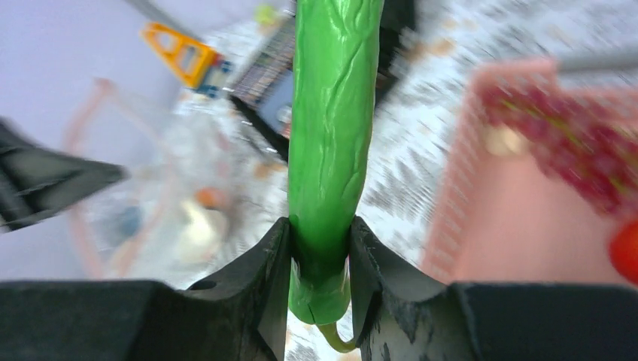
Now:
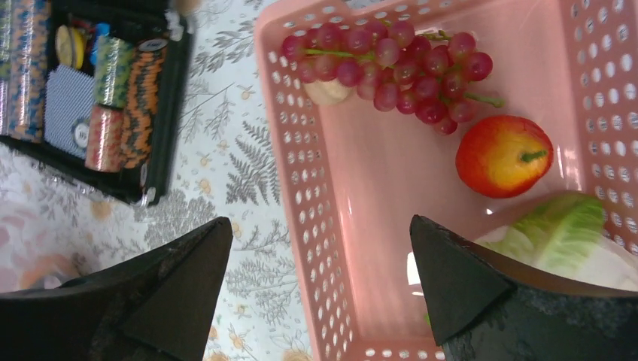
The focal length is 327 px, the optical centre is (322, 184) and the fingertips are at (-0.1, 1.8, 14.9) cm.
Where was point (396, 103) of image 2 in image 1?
[565, 170]
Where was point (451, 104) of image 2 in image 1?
[622, 186]
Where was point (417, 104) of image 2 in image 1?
[587, 178]
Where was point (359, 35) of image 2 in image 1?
[556, 104]
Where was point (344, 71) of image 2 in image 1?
[532, 125]
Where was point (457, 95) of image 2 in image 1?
[630, 181]
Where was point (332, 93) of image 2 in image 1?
[506, 142]
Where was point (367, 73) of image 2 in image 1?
[550, 135]
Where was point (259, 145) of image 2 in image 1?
[418, 172]
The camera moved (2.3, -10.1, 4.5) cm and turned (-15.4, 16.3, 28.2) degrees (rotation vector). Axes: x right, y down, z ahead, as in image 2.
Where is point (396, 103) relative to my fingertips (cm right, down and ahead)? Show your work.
Same point in image 1: (565, 170)
Lens distortion: small
With the camera's turn undone = (565, 170) rotated by (15.4, -16.3, -28.2) degrees = (408, 3)
Parallax in y = 3 - 103 = -100 px
Pixels from centre = 3 - 184 = -181 px
Depth = (focal length * move down - pixels from centre * move ahead) / parallax = (327 * (-10.1) - (-181) * 4.5) / (-100) = (-3302.7 - (-814.5)) / (-100) = -2488.2 / (-100) = 24.9 cm
Right of the camera = (x - centre x) * depth / focal length = (396 - 322) * 24.9 / 327 = 5.6 cm
Down from the camera = (y - centre y) * depth / focal length = (103 - 184) * 24.9 / 327 = -6.2 cm
Offset = (right, down, depth) - fingertips = (5.6, -6.2, 24.9) - (-0.1, 1.8, 14.9) = (5.7, -8.0, 10.0) cm
Between the fingers? no
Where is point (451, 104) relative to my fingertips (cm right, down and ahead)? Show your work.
Same point in image 1: (622, 186)
Lens distortion: small
With the camera's turn undone = (622, 186) rotated by (15.4, -16.3, -28.2) degrees = (453, -2)
Parallax in y = -2 - 104 = -106 px
Pixels from centre = -2 - 184 = -186 px
Depth = (focal length * move down - pixels from centre * move ahead) / parallax = (327 * (-10.1) - (-186) * 4.5) / (-106) = (-3302.7 - (-837)) / (-106) = -2465.7 / (-106) = 23.3 cm
Right of the camera ~ 9.3 cm
Down from the camera ~ -5.7 cm
Offset = (right, down, depth) - fingertips = (9.3, -5.7, 23.3) - (-0.1, 1.8, 14.9) = (9.4, -7.5, 8.4) cm
Between the fingers? no
